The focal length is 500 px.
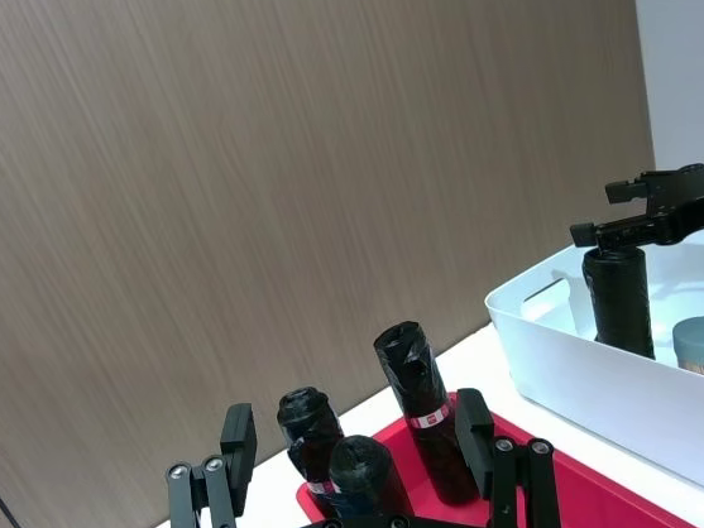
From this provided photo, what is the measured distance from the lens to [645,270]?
41.5 cm

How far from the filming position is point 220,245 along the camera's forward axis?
1.708 feet

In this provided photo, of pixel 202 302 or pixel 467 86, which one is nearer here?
pixel 202 302

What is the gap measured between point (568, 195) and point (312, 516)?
0.593 meters

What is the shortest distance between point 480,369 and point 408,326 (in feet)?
0.807

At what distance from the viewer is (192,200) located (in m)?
0.500

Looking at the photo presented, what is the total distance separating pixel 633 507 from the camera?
0.321 metres

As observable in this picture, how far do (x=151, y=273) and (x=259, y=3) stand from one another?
0.299 metres

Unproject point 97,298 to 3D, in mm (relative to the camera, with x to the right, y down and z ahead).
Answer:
(-245, 34, 471)

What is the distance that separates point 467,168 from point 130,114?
412 mm

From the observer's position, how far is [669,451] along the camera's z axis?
41.1 centimetres

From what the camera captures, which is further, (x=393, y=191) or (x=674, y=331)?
(x=393, y=191)

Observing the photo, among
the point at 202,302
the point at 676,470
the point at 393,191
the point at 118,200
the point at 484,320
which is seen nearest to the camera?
the point at 676,470

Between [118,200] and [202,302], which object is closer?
[118,200]

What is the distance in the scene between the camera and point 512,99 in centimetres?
67.7

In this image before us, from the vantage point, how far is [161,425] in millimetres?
517

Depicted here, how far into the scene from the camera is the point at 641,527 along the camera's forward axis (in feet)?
1.056

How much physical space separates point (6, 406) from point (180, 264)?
0.658 feet

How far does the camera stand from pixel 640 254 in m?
0.407

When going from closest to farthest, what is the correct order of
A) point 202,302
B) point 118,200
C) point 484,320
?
point 118,200 → point 202,302 → point 484,320

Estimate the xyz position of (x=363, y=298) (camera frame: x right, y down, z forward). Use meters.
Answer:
(0.013, 0.042, 0.613)

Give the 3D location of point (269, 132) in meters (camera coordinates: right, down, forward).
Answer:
(-0.088, -0.142, 0.527)

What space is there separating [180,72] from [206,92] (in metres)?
0.031
